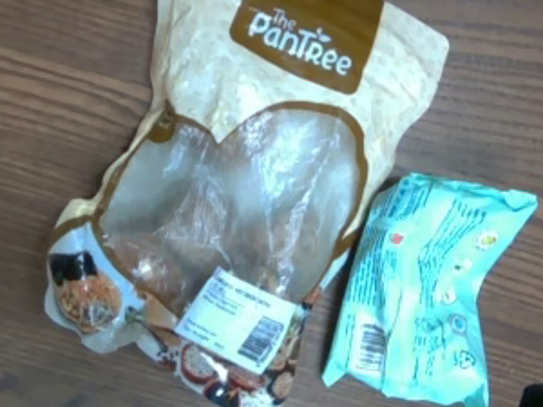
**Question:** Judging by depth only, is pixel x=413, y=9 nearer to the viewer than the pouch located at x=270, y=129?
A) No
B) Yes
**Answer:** A) No

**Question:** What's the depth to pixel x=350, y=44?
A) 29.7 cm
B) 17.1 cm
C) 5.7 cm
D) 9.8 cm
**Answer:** A) 29.7 cm

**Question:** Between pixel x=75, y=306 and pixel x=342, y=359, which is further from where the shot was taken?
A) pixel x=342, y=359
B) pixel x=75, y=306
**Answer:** A) pixel x=342, y=359

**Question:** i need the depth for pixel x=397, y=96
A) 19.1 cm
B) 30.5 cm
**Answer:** B) 30.5 cm

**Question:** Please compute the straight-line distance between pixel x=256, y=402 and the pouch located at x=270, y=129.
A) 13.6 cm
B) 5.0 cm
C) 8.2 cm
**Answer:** A) 13.6 cm

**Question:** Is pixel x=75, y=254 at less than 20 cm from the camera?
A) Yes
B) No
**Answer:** B) No

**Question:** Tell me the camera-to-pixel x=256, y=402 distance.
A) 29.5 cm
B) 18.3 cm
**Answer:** A) 29.5 cm

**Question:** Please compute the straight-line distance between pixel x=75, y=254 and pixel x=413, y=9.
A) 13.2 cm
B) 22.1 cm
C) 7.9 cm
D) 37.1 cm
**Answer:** B) 22.1 cm

